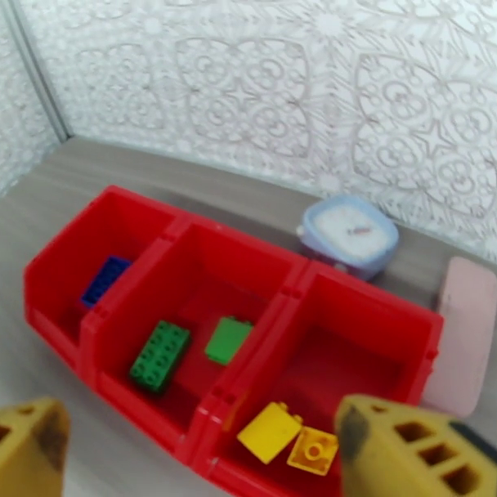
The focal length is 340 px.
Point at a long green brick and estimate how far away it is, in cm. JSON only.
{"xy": [157, 361], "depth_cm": 28.5}
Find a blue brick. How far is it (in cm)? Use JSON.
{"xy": [107, 270], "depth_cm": 37.1}
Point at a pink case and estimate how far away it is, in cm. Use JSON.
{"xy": [468, 301], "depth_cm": 24.4}
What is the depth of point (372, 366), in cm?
26.2
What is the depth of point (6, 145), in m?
0.616
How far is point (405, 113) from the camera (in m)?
0.285
